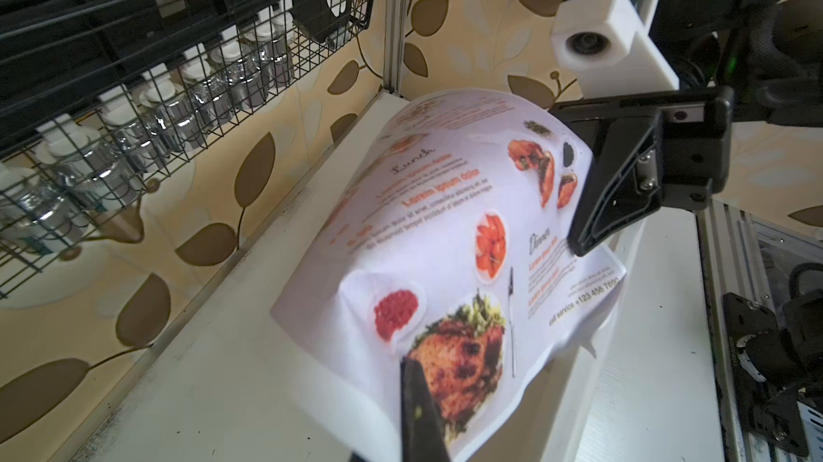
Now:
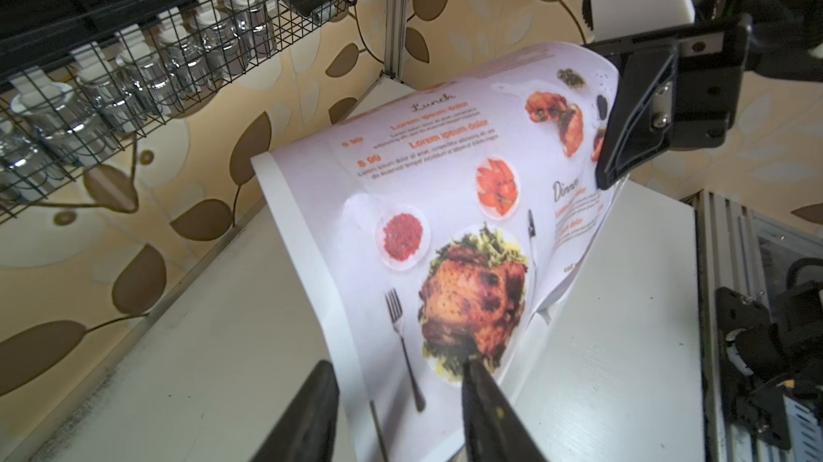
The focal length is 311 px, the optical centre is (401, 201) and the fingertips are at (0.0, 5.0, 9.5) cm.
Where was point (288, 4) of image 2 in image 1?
[306, 33]
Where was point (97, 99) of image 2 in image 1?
[122, 140]
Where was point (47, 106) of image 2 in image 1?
[76, 154]
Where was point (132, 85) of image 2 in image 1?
[155, 123]
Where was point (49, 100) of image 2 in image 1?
[80, 150]
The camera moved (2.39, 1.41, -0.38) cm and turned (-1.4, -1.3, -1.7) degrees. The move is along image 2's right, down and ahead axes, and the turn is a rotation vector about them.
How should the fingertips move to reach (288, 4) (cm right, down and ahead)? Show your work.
Same point in image 1: (306, 33)
Lens distortion: small
Without the rotation = (306, 33) rotated by (1.4, 1.3, 1.7) degrees = (318, 22)
Shift in x = 318 - 288 = 30 px
Pixels from centre = 318 - 401 = -83 px
Depth = (focal length * move right - pixels from centre * move ahead) / shift = (311 * 2.39 - (-83) * (-0.38)) / 30 = (743.29 - 31.54) / 30 = 711.75 / 30 = 23.7 cm
Right of the camera ≈ -8.7 cm
Down from the camera ≈ -14.1 cm
Offset = (right, down, depth) - fingertips = (-8.7, -14.1, 23.7) - (0.0, 5.0, 9.5) = (-8.7, -19.1, 14.2) cm
Between the fingers? no
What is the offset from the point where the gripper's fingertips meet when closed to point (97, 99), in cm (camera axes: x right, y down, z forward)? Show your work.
Same point in image 1: (122, 140)
Lens distortion: small
Without the rotation = (122, 140) rotated by (1.4, 1.3, 1.7) degrees = (135, 125)
Shift in x = 135 - 97 = 38 px
Pixels from centre = 135 - 401 = -266 px
Depth = (focal length * move right - pixels from centre * move ahead) / shift = (311 * 2.39 - (-266) * (-0.38)) / 38 = (743.29 - 101.08) / 38 = 642.21 / 38 = 16.9 cm
Right of the camera ≈ -16.6 cm
Down from the camera ≈ -5.3 cm
Offset = (right, down, depth) - fingertips = (-16.6, -5.3, 16.9) - (0.0, 5.0, 9.5) = (-16.6, -10.3, 7.4) cm
Between the fingers? no
